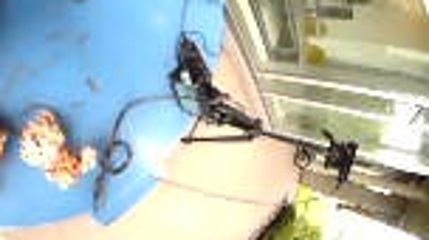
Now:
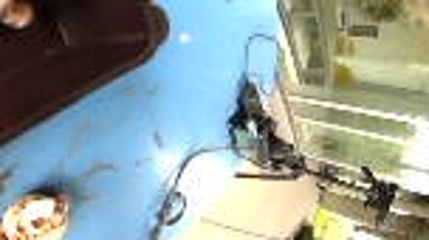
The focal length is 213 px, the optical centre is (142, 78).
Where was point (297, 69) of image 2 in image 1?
[266, 47]
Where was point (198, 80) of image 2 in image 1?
[131, 33]
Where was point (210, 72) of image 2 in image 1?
[143, 26]
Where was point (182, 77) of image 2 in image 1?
[113, 29]
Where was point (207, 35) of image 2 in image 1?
out of view
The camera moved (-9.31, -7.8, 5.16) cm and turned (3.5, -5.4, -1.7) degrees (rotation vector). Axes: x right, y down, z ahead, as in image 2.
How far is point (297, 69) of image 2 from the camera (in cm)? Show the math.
Same point in image 1: (266, 47)
Lens distortion: too large to triangulate
Depth ≈ 154.5 cm
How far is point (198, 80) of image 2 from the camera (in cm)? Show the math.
Same point in image 1: (131, 33)
Lens distortion: small
Without the rotation = (131, 33) rotated by (-3.5, 5.4, 1.7) degrees = (152, 46)
Shift in x = 152 - 198 = -46 px
Pixels from centre = 152 - 142 = 10 px
Depth = (focal length × move right - pixels from centre × move ahead) / shift = (213 × (-9.31) - 10 × 5.16) / (-46) = (-1983.03 - 51.6) / (-46) = -2034.63 / (-46) = 44.2 cm
